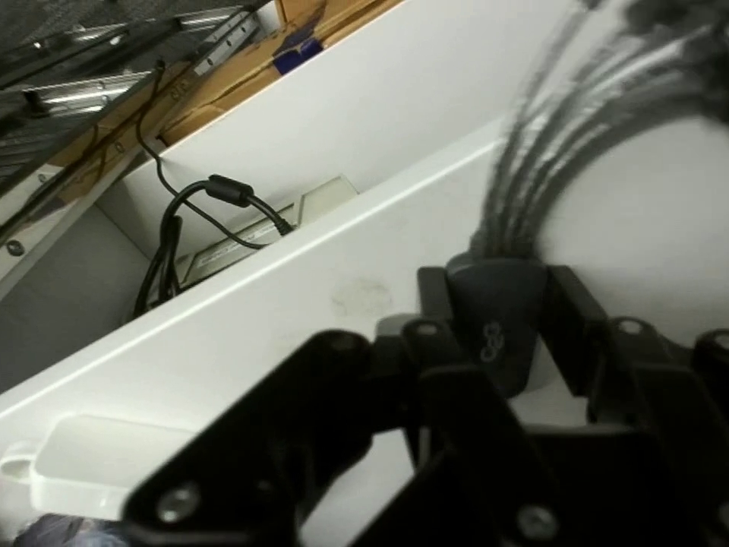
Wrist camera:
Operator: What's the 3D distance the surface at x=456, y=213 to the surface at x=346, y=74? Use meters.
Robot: 0.329
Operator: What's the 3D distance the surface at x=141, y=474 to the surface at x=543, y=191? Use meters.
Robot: 0.154
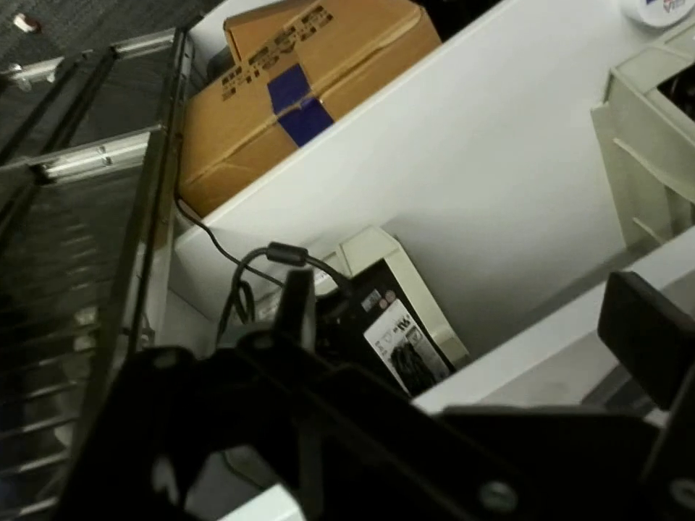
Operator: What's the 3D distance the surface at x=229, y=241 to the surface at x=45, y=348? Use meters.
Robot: 0.195
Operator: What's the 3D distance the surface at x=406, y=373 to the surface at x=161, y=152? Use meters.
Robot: 0.366
